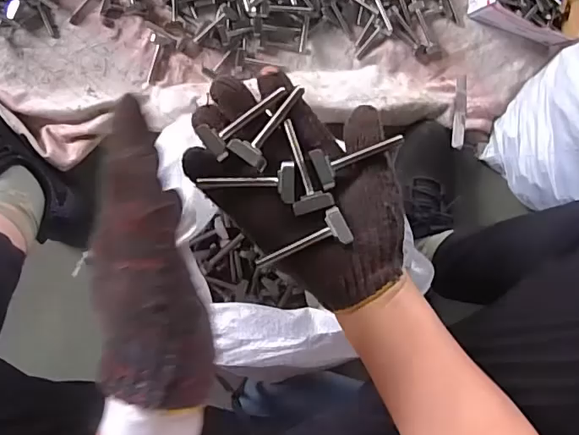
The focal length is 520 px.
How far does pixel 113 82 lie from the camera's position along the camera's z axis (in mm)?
603

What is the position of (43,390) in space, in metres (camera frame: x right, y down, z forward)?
(-0.183, 0.125, 0.339)

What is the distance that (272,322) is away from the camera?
0.441 meters

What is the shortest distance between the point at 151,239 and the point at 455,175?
525mm

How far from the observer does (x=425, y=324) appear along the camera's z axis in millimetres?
312

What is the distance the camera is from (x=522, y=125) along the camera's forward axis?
2.072 feet

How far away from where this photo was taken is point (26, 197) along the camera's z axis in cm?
49.2

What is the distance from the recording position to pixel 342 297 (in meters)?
0.324

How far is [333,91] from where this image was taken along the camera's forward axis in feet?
2.011

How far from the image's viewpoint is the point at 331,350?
417 millimetres

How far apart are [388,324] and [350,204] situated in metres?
0.079

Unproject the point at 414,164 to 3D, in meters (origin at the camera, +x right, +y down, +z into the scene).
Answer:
(0.152, -0.066, 0.619)

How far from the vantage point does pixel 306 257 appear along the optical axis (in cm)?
32.1

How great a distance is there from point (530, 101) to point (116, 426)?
2.048 feet

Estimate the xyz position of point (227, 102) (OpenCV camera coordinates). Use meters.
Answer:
(-0.039, -0.074, 0.326)
